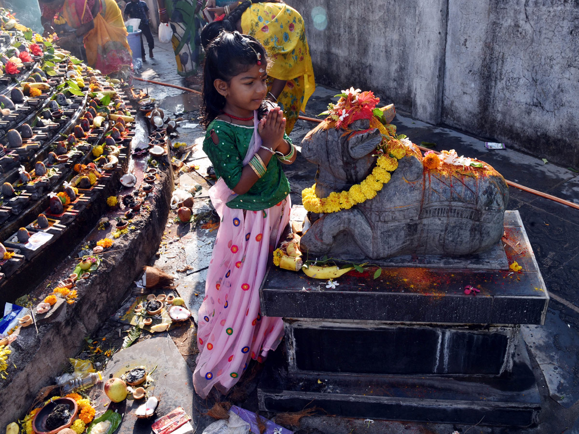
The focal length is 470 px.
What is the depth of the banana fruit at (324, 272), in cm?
281.2
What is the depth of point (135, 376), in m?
3.275
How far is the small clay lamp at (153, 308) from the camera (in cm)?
393.0
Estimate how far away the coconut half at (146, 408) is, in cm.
307.8
